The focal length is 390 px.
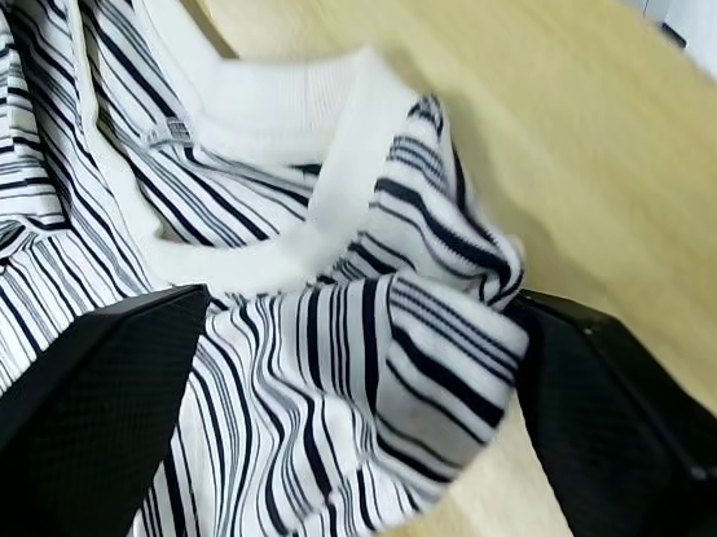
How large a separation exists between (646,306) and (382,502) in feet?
0.25

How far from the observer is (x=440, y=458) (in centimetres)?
8.2

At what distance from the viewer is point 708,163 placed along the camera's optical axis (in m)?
0.07

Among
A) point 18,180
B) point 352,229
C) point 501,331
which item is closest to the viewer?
point 501,331

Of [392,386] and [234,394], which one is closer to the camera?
[392,386]

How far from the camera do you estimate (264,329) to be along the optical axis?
109 mm

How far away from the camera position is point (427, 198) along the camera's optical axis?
0.263 ft

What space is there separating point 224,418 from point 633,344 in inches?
4.61

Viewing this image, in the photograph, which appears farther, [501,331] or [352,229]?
[352,229]

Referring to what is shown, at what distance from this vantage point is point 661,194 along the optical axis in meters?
0.07

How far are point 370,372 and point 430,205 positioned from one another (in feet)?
0.12

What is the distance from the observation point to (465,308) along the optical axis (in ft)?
0.23

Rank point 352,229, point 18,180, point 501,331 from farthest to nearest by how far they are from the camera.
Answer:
point 18,180, point 352,229, point 501,331

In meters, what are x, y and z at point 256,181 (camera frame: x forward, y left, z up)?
(0.123, 0.032, 0.027)

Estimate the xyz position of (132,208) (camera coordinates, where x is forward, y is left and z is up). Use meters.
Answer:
(0.151, 0.086, 0.023)

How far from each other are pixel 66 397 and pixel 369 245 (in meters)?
0.06

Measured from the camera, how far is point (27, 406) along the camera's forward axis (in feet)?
0.17

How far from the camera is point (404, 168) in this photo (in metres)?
0.08

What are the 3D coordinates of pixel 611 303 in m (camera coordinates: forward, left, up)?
(0.080, -0.052, -0.007)

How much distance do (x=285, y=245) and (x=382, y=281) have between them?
40 millimetres

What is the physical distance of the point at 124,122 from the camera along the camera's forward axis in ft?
0.50

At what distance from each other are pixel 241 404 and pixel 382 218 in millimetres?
74

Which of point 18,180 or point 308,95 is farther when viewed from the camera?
point 18,180
